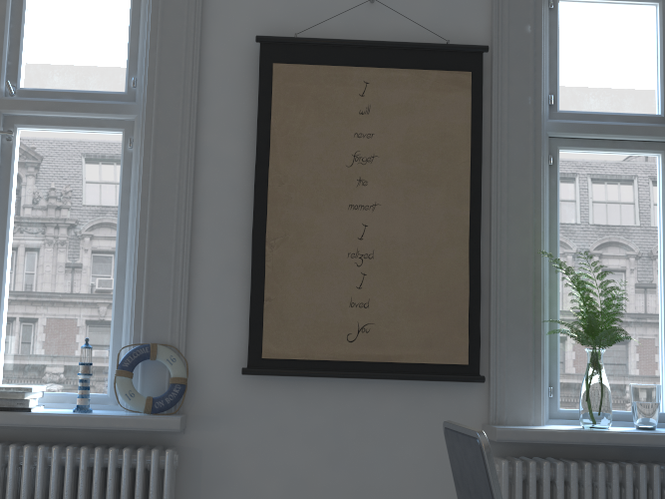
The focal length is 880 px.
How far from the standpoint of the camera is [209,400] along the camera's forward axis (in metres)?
2.86

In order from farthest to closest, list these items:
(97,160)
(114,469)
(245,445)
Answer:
(97,160) → (245,445) → (114,469)

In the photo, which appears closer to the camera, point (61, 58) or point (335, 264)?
point (335, 264)

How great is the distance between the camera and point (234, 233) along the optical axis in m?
2.94

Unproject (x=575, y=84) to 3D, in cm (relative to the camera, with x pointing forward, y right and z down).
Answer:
(322, 87, -59)

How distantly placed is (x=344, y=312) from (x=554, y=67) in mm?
1179

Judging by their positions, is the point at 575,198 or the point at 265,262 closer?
the point at 265,262

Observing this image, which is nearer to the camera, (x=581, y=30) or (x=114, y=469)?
(x=114, y=469)

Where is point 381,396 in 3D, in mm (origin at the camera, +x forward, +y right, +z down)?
(2899, 160, 482)

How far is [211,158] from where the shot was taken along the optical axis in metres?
2.97

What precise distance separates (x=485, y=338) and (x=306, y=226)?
2.29ft

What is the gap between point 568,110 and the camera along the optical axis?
3202 mm

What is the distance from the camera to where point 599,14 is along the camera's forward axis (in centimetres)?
326

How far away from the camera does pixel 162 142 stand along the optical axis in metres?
2.94

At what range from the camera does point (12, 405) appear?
2.68 meters

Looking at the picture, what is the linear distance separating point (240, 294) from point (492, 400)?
2.92 ft

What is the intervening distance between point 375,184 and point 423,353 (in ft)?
1.90

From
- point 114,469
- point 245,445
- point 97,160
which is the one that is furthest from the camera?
point 97,160

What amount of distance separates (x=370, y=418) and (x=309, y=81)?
114 cm

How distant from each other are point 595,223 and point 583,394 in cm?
65

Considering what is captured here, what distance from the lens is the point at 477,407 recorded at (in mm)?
2914

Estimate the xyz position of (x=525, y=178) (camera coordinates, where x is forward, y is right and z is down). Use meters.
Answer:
(3.01, 0.65, -0.24)

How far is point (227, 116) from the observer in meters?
2.99
